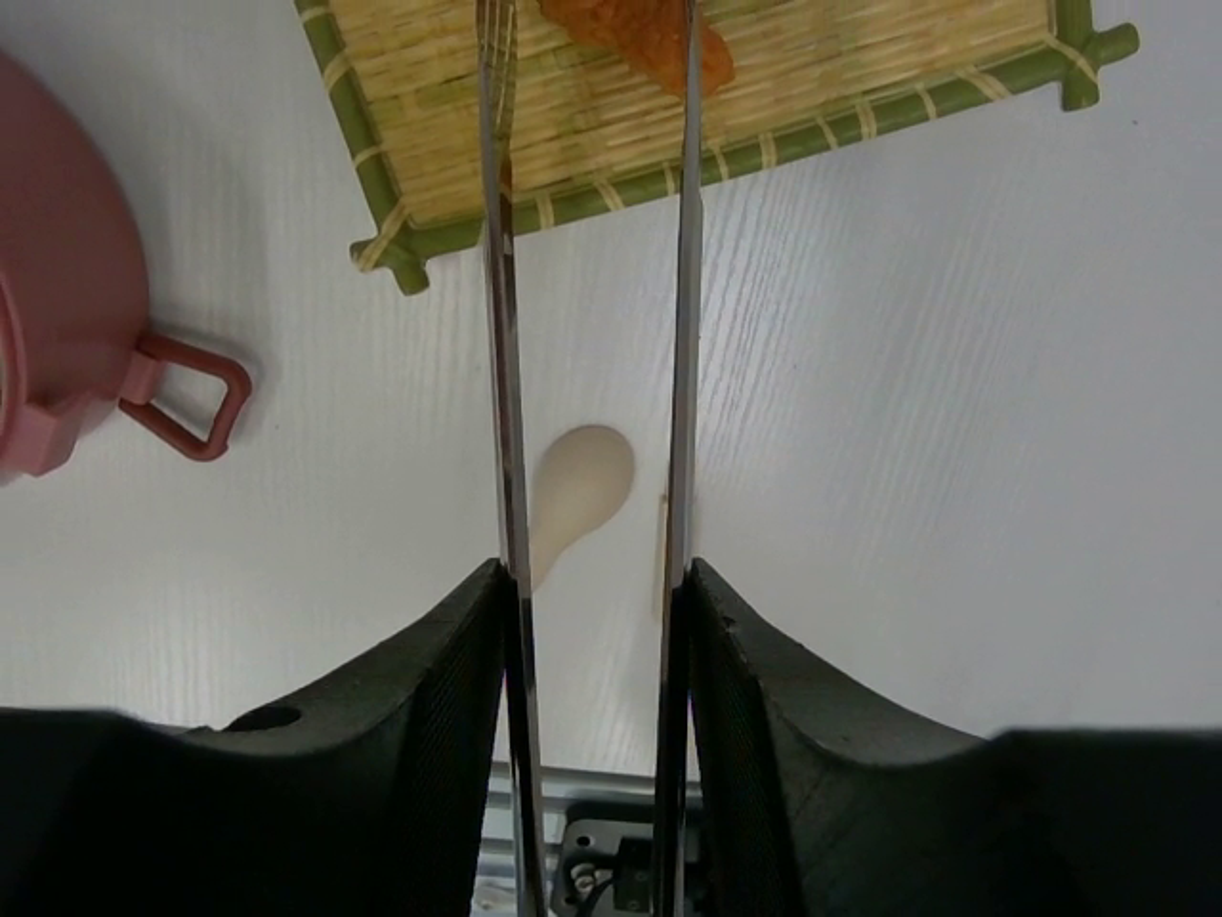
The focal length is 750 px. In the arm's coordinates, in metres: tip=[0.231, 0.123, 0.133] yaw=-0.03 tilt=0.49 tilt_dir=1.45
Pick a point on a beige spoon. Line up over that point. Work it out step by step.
Beige spoon: pixel (583, 476)
Going straight down, the gripper lands at: (581, 389)
Gap right in the image ≈ 0.001 m
Gap up in the image ≈ -0.034 m
Image right, in the arm's axes = (cos(yaw), sin(yaw)) = (cos(-0.03), sin(-0.03)) = (1.000, -0.030)
Image up, in the arm's axes = (-sin(yaw), cos(yaw)) = (0.030, 1.000)
Move = gap right · image right + gap up · image up = 0.001 · (1.000, -0.030) + (-0.034) · (0.030, 1.000) = (0.000, -0.034) m
New position = tip + move = (0.231, 0.123) + (0.000, -0.034) = (0.231, 0.089) m
Length of the move = √(0.000² + (-0.034)²) = 0.034 m
Lined up before moving (within 0.02 m)? 0.034 ≥ 0.02, so no
